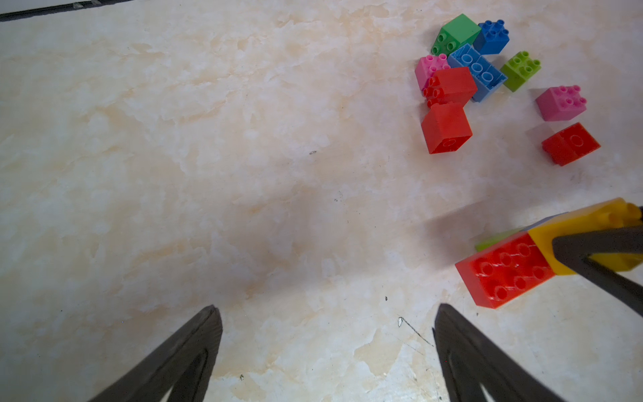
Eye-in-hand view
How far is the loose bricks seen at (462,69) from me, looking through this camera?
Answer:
Around 25.5 centimeters.
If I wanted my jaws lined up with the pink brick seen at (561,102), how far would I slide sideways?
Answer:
27.2 centimeters right.
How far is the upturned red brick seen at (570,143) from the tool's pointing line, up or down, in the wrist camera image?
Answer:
2.3 centimeters up.
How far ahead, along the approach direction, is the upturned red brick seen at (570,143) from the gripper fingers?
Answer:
Around 17.2 centimeters.
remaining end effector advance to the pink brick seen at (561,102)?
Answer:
Around 21.0 centimeters.
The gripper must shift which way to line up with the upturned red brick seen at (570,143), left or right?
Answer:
Right.
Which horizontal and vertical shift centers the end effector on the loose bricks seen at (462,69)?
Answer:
15.7 centimeters right and 8.9 centimeters up.
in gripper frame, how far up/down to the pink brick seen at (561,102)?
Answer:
5.8 centimeters up.
